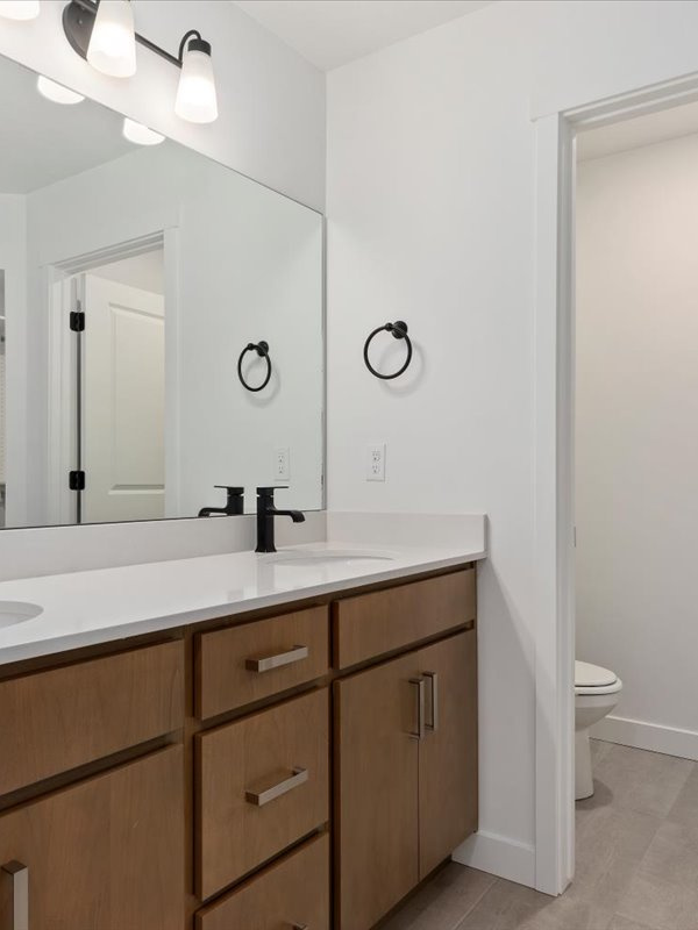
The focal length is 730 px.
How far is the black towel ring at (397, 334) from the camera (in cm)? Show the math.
Edges: (389, 321), (389, 381)
Real size ≈ 18.1 cm
Size in the image = 381 − 321 = 60 px
Depth = focal length × real size / size in the image = 730 × 18.1 / 60 = 220.2 cm
